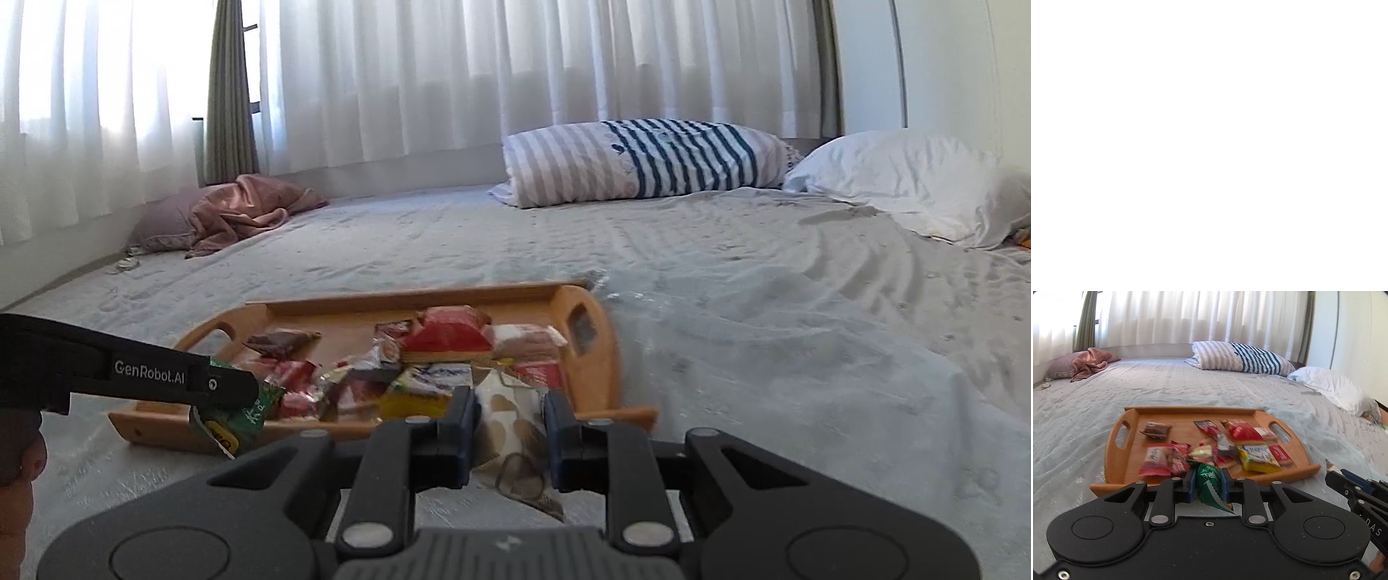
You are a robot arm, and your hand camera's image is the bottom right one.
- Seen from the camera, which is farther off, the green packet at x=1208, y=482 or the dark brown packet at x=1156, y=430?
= dark brown packet
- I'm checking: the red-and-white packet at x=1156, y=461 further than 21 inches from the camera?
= no
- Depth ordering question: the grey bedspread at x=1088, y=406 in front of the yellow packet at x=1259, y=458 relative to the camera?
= no
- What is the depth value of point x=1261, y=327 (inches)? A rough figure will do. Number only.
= 56
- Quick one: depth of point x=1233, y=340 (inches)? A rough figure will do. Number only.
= 58
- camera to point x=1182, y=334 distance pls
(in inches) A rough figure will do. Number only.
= 54
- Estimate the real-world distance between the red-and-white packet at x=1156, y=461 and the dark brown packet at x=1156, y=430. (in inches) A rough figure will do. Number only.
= 4
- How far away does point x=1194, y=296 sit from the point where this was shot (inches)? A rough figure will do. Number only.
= 46
